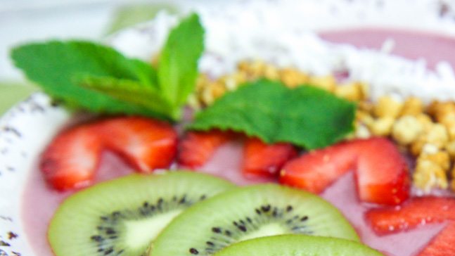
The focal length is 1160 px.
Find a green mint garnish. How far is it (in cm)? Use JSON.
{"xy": [117, 73], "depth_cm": 32.5}
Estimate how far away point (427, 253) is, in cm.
27.0
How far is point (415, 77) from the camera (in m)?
0.33
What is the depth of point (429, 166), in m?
0.29
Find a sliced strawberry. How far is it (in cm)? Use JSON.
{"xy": [453, 236], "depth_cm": 27.5}
